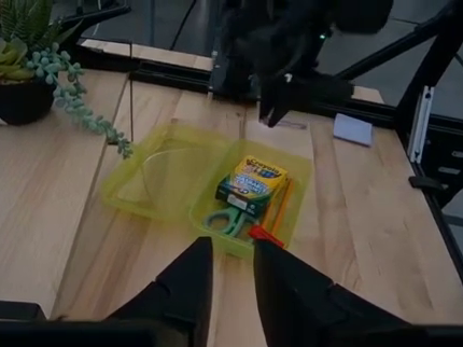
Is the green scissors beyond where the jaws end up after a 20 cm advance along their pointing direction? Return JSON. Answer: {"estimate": true}
